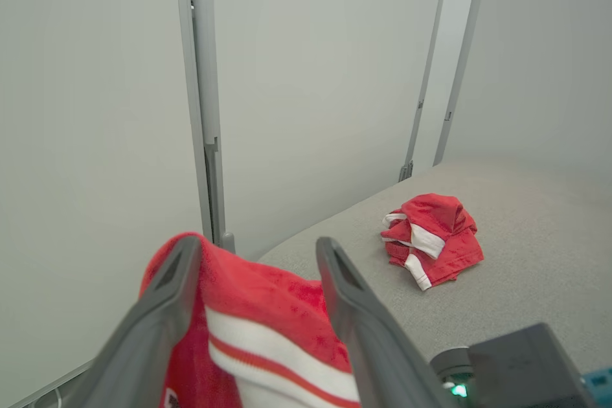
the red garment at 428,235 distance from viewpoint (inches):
17.8
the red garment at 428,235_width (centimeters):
14.1
